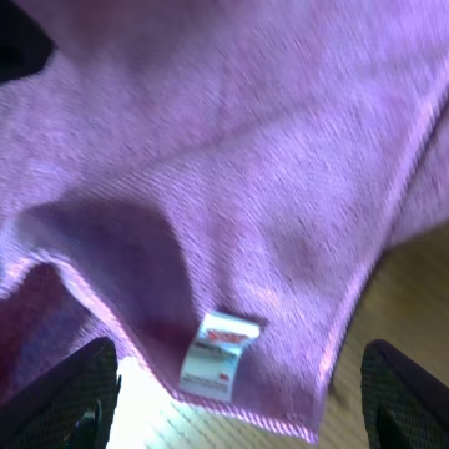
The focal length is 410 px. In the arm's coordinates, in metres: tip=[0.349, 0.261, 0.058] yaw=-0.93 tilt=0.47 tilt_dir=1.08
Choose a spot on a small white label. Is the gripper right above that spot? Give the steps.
Small white label: at (227, 334)
Spot straight below the gripper: (271, 311)
Gap right in the picture ~ -0.017 m
Gap up in the picture ~ -0.010 m
Picture right, in the arm's axes = (cos(yaw), sin(yaw)) = (cos(-0.93), sin(-0.93)) = (0.598, -0.802)
Picture up, in the arm's axes = (-sin(yaw), cos(yaw)) = (0.802, 0.598)
Move = gap right * picture right + gap up * picture up = -0.017 * (0.598, -0.802) + (-0.010) * (0.802, 0.598) = (-0.018, 0.008) m
New position = tip + move = (0.349, 0.261) + (-0.018, 0.008) = (0.331, 0.269) m
Distance to move = sqrt((-0.018)**2 + 0.008**2) = 0.01970 m
Lined up (within 0.02 m)? 0.01970 < 0.02, so yes
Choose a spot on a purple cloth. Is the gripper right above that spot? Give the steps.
Purple cloth: at (237, 139)
Spot straight below the gripper: (271, 311)
Gap right in the picture ~ -0.013 m
Gap up in the picture ~ 0.067 m
Picture right, in the arm's axes = (cos(yaw), sin(yaw)) = (cos(-0.93), sin(-0.93)) = (0.598, -0.802)
Picture up, in the arm's axes = (-sin(yaw), cos(yaw)) = (0.802, 0.598)
Move = gap right * picture right + gap up * picture up = -0.013 * (0.598, -0.802) + 0.067 * (0.802, 0.598) = (0.046, 0.050) m
New position = tip + move = (0.349, 0.261) + (0.046, 0.050) = (0.395, 0.311) m
Distance to move = sqrt(0.046**2 + 0.050**2) = 0.068 m
Lined up (within 0.02 m)? 0.068 >= 0.02, so no
